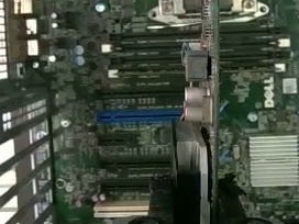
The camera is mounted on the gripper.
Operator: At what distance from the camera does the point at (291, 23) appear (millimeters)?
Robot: 356 mm.
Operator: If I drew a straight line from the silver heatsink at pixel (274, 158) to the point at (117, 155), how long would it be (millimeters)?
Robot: 137 mm.
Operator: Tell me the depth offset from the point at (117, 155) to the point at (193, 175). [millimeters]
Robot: -252 mm.
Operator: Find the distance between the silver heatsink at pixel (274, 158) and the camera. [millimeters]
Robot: 372 mm.
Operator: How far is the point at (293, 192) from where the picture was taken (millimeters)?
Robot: 380 mm.
